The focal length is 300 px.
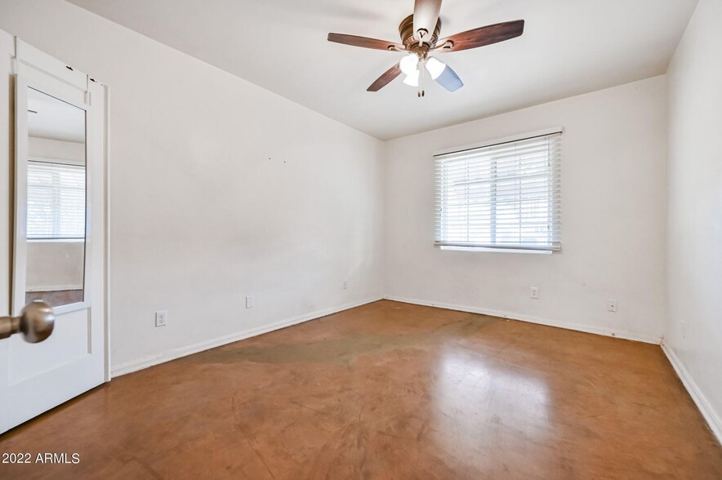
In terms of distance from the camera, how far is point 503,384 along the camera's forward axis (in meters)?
2.07

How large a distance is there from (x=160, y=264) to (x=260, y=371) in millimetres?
1165

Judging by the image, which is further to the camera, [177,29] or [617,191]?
[617,191]

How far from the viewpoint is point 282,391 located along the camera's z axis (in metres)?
1.99

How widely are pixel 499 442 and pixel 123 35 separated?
3527 mm

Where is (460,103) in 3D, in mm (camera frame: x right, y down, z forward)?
(1112, -1533, 3410)

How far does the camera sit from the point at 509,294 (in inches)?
145

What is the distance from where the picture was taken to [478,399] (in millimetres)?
1893

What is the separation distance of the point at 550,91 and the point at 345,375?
339 centimetres

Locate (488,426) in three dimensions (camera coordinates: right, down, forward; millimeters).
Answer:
(678, 997, 1625)

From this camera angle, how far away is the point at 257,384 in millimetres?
2088

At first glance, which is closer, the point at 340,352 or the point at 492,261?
the point at 340,352

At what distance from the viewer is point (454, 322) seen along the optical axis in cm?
350

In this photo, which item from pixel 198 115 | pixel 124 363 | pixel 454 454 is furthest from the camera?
pixel 198 115

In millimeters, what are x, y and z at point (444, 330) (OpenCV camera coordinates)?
(892, 962, 3244)

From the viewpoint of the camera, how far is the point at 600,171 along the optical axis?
10.2 feet

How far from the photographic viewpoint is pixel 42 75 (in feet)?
5.70

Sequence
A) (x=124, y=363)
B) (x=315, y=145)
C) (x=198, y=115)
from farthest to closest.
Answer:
(x=315, y=145)
(x=198, y=115)
(x=124, y=363)

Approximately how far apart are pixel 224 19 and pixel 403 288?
3.75m

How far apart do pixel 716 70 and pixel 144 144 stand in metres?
3.68

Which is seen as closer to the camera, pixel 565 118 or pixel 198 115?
pixel 198 115

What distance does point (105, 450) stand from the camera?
1.43 m

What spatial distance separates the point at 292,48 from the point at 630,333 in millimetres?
4031
